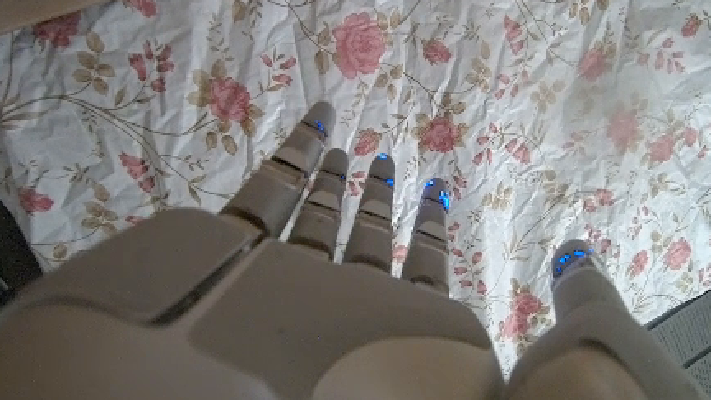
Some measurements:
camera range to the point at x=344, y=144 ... 21.8 inches
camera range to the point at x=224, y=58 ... 20.2 inches
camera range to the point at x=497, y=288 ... 25.8 inches
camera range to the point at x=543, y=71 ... 21.9 inches
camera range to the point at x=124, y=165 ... 21.1 inches
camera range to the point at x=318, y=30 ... 20.3 inches
